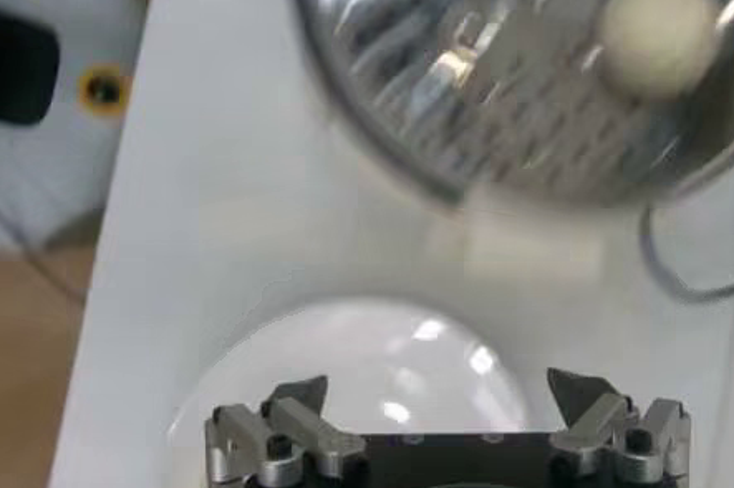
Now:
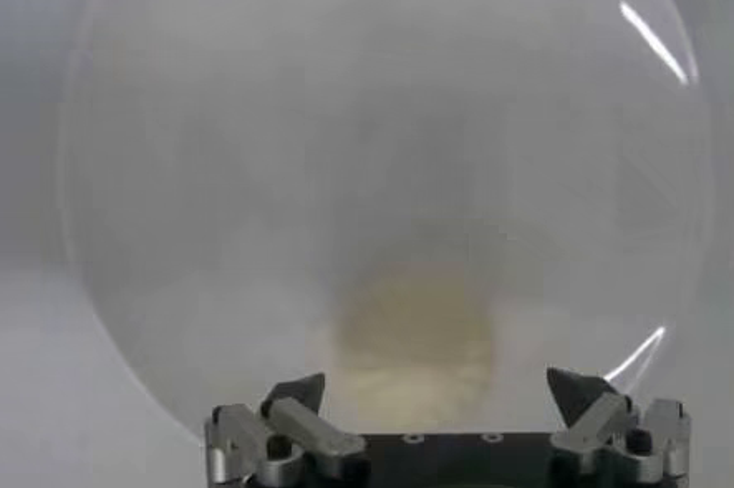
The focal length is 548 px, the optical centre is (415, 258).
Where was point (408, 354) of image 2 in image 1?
out of view
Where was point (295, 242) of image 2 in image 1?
out of view
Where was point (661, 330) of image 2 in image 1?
out of view
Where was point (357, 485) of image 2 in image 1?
on the gripper
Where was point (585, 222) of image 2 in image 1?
out of view
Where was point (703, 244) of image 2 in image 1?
out of view
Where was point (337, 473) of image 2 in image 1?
on the gripper
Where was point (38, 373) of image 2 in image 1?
out of view
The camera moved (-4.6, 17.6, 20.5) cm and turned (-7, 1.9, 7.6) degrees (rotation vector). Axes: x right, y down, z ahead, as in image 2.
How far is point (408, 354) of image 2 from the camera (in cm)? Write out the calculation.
Match in image 1: out of view, so can't triangulate
Estimated depth ≈ 28.4 cm
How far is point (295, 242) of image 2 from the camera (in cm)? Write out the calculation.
Match in image 1: out of view, so can't triangulate
Estimated depth ≈ 26.3 cm
